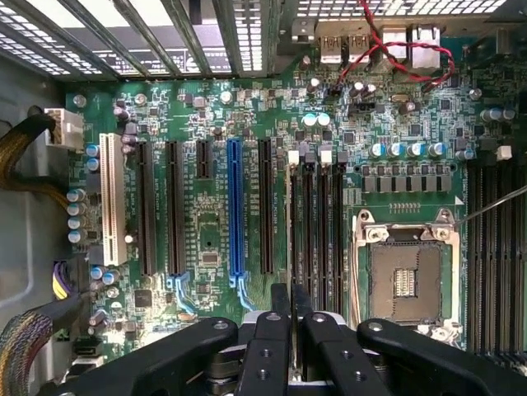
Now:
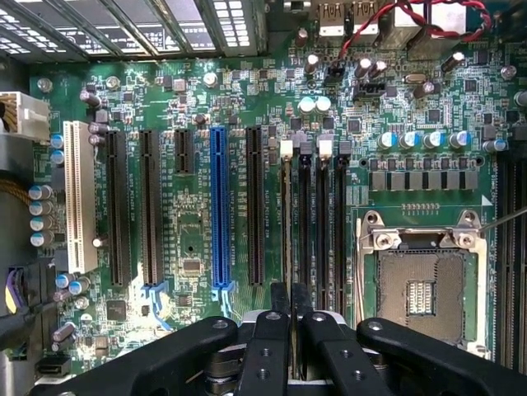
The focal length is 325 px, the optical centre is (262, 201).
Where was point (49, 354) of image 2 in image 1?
[83, 338]
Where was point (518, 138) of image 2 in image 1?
[483, 148]
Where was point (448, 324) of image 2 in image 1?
[428, 305]
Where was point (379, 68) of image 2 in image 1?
[370, 90]
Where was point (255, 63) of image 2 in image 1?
[265, 83]
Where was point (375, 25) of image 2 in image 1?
[366, 56]
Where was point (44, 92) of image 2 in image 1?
[78, 107]
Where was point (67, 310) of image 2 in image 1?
[98, 299]
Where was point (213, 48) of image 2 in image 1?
[229, 70]
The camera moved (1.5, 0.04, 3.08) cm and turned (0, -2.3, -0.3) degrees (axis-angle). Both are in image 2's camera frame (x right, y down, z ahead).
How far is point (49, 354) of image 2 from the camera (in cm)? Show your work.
In image 1: (83, 338)
Lens distortion: small
With the camera's turn undone = (83, 338) rotated by (0, 2.3, 0.3) degrees = (99, 334)
Disparity in x = 99 - 49 = 50 px
Pixels from centre = 99 - 262 = -163 px
Depth = (focal length × move right - pixels from centre × move ahead) / disparity = (325 × 1.5 - (-163) × 3.08) / 50 = (487.5 - (-502.04)) / 50 = 989.54 / 50 = 19.8 cm
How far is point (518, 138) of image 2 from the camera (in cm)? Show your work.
In image 1: (483, 148)
Lens distortion: small
With the camera's turn undone = (483, 148) rotated by (0, 2.3, 0.3) degrees = (503, 148)
Disparity in x = 503 - 518 = -15 px
Pixels from centre = 503 - 262 = 241 px
Depth = (focal length × move right - pixels from centre × move ahead) / disparity = (325 × 1.5 - 241 × 3.08) / (-15) = (487.5 - 742.28) / (-15) = -254.78 / (-15) = 17.0 cm
